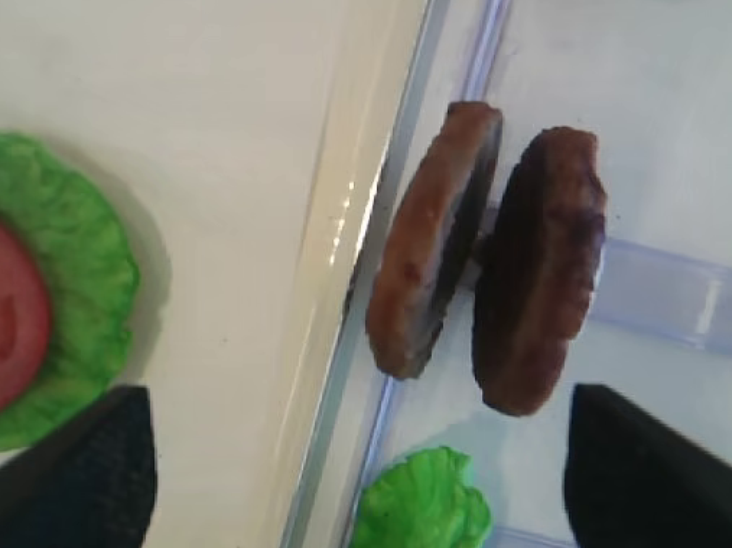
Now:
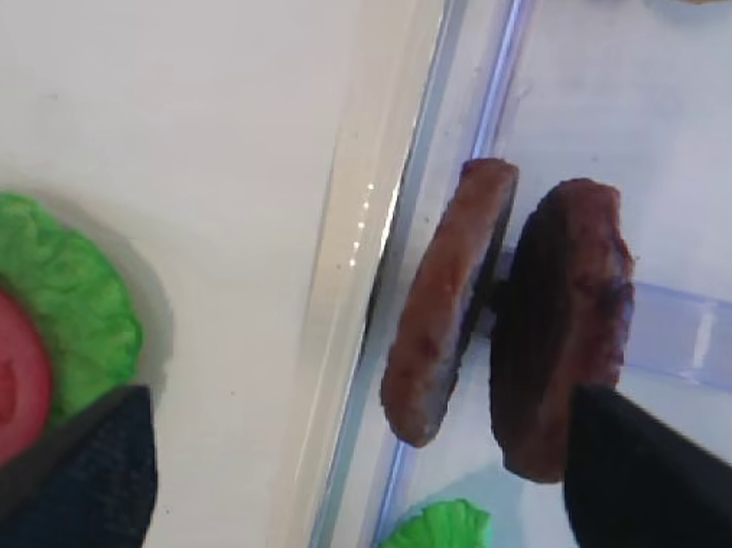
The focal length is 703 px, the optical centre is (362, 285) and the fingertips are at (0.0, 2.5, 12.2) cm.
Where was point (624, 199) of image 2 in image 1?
[601, 144]
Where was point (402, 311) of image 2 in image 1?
[386, 240]
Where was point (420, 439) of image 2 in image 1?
[403, 368]
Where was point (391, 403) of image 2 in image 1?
[375, 331]
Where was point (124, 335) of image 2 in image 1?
[122, 275]
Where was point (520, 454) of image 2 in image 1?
[497, 387]
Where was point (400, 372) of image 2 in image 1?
[384, 299]
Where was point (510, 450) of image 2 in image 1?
[488, 385]
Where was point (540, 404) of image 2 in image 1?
[516, 333]
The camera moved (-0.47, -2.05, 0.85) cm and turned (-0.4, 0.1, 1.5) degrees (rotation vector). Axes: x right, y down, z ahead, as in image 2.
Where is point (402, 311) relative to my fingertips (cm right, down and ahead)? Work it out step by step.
Same point in image 1: (386, 240)
Lens distortion: small
Without the rotation = (386, 240) rotated by (0.4, -0.1, -1.5) degrees = (384, 234)
Parallax in y = 234 - 311 = -77 px
Pixels from centre = 234 - 285 = -51 px
Depth = (focal length × move down - pixels from centre × move ahead) / parallax = (703 × (-2.05) - (-51) × 0.85) / (-77) = (-1441.15 - (-43.35)) / (-77) = -1397.8 / (-77) = 18.2 cm
Right of the camera = (x - centre x) × depth / focal length = (402 - 362) × 18.2 / 703 = 1.0 cm
Down from the camera = (y - centre y) × depth / focal length = (311 - 285) × 18.2 / 703 = 0.7 cm
From the fingertips = (right, down, depth) - fingertips = (1.0, 0.7, 18.2) - (0.0, 2.5, 12.2) = (1.0, -1.8, 6.0) cm
Between the fingers? no
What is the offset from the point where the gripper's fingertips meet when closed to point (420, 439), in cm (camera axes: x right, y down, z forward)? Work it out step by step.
Same point in image 1: (403, 368)
Lens distortion: small
Without the rotation = (403, 368) rotated by (0.4, -0.1, -1.5) degrees = (404, 362)
Parallax in y = 362 - 439 = -77 px
Pixels from centre = 362 - 285 = 77 px
Depth = (focal length × move down - pixels from centre × move ahead) / parallax = (703 × (-2.05) - 77 × 0.85) / (-77) = (-1441.15 - 65.45) / (-77) = -1506.6 / (-77) = 19.6 cm
Right of the camera = (x - centre x) × depth / focal length = (420 - 362) × 19.6 / 703 = 1.6 cm
Down from the camera = (y - centre y) × depth / focal length = (439 - 285) × 19.6 / 703 = 4.3 cm
From the fingertips = (right, down, depth) - fingertips = (1.6, 4.3, 19.6) - (0.0, 2.5, 12.2) = (1.6, 1.8, 7.4) cm
Between the fingers? no
